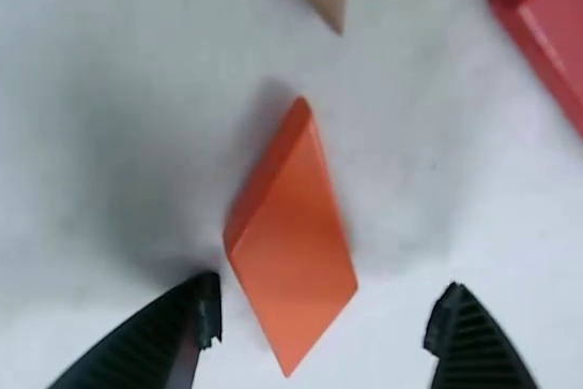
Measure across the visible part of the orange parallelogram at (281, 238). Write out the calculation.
True size ≈ 3.1 cm
Edges: (226, 254), (343, 222)
Apparent size = √((343 - 226)² + (254 - 222)²) = 121 px
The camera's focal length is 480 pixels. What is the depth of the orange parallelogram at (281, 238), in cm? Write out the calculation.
Distance = focal length · true size / apparent size = 480 · 3.1 / 121 = 12.3 cm
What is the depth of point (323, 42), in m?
0.102
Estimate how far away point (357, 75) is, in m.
0.108
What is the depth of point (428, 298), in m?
0.152
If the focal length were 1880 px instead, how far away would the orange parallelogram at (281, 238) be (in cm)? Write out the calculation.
Distance = focal length · true size / apparent size = 1880 · 3.1 / 121 = 48.2 cm
